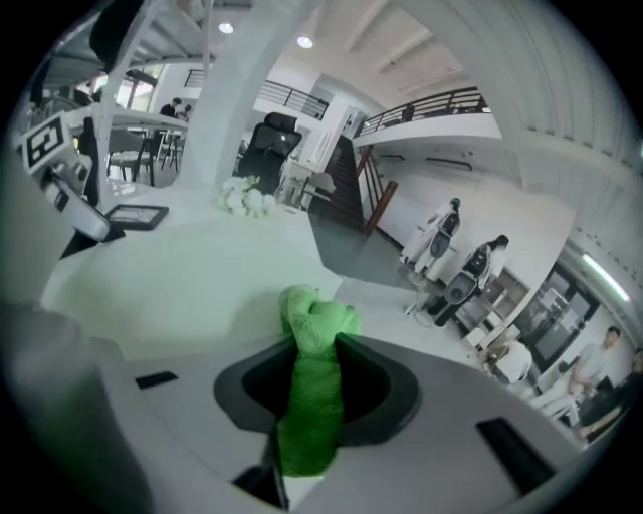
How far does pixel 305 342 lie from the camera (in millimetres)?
85

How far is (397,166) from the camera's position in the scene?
4.061 m

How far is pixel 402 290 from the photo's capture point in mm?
1687

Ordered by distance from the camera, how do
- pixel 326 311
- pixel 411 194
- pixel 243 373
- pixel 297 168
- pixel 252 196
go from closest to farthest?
pixel 243 373 → pixel 326 311 → pixel 252 196 → pixel 297 168 → pixel 411 194

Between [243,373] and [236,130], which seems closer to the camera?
[243,373]

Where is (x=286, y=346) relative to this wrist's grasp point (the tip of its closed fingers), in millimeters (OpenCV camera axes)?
(-15, 0, -26)

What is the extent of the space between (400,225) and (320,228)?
2648mm

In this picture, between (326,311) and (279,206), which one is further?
(279,206)

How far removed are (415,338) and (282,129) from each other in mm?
2598

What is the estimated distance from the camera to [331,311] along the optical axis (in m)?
0.101

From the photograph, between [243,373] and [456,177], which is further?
[456,177]

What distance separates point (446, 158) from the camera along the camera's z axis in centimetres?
245.4

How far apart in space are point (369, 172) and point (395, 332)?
4.048 metres

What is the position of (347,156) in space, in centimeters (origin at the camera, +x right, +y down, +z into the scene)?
(70.5, -318.3, 417.7)

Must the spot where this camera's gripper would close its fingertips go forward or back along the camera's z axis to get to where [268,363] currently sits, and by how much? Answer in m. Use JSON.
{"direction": "back", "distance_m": 0.040}

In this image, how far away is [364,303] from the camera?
1.625 meters

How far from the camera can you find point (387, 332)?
4.496ft

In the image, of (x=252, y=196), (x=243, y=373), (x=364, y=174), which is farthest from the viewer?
(x=364, y=174)

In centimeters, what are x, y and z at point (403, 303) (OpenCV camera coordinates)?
(104.7, 61.4, 182.7)

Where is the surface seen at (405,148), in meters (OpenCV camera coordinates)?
(2.200, -2.989, 3.286)

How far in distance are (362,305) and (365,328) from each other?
305mm

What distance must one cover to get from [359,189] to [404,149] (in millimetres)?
1920

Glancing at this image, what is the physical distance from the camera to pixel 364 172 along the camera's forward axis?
4.040 metres

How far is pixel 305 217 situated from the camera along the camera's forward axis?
0.700 m

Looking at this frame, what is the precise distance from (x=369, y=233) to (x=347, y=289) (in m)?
2.145

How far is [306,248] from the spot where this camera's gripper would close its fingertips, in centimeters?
33.2

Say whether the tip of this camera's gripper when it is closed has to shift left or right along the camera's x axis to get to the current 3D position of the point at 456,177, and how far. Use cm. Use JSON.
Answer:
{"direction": "right", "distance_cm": 291.0}
